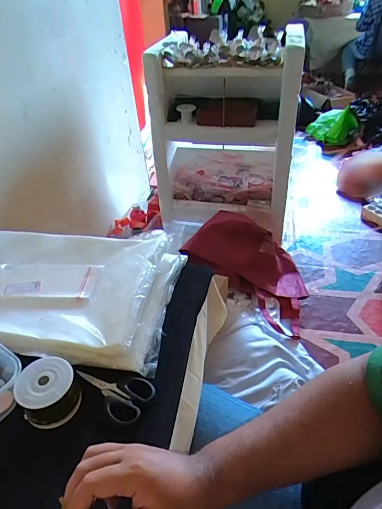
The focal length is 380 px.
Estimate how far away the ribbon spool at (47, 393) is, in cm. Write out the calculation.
Edges: (47, 356), (47, 429)
Actual span ≈ 8.8 cm
Span in the image = 429 − 356 = 73 px
Distance = focal length × actual span ÷ span in the image = 380 × 8.8 ÷ 73 = 45.8 cm
